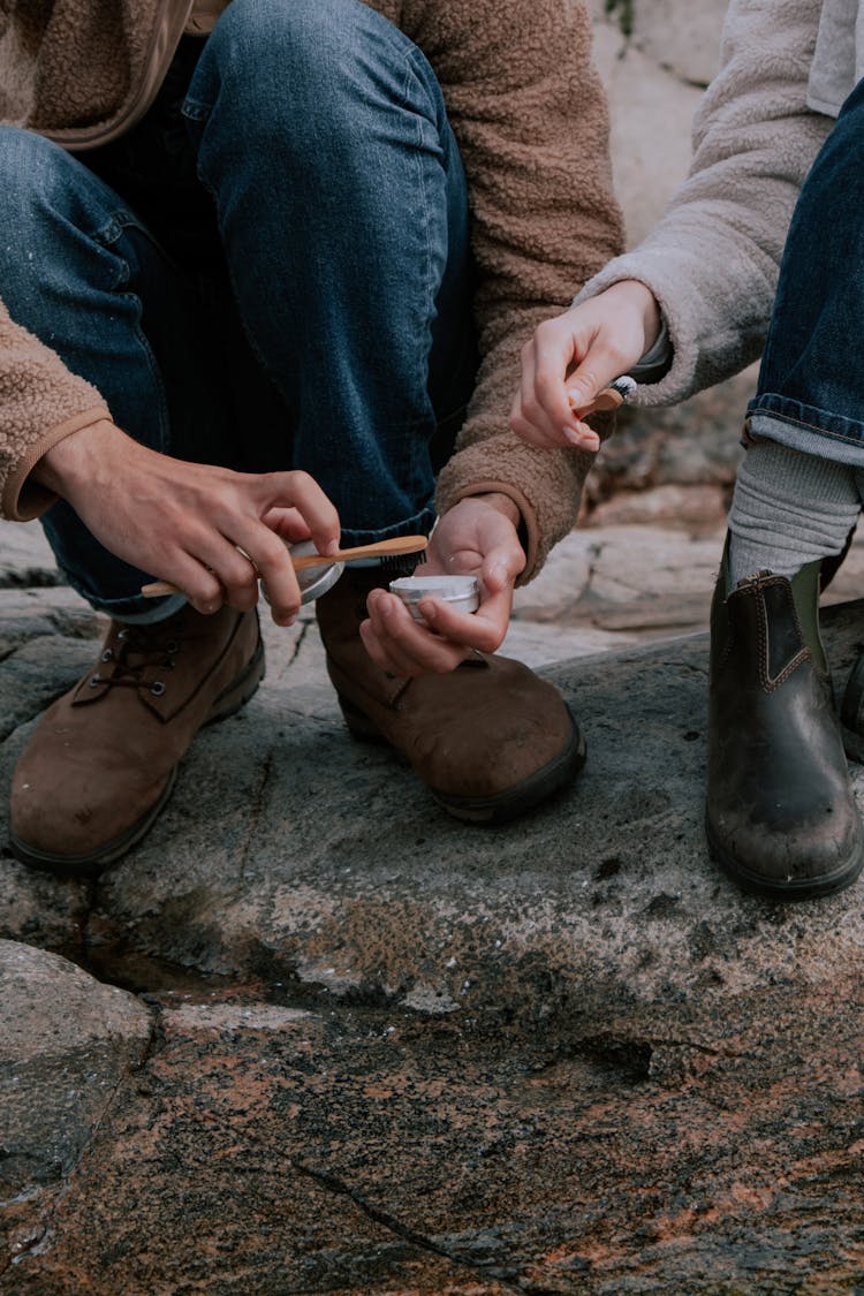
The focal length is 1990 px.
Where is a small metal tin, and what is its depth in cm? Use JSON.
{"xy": [438, 590], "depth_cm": 118.2}
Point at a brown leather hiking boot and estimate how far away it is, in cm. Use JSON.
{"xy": [127, 736], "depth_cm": 137.9}
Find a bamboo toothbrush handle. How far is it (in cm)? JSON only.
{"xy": [320, 559], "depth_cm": 116.6}
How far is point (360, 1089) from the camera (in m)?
1.095
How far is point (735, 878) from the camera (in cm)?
117.7
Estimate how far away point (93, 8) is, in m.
1.324
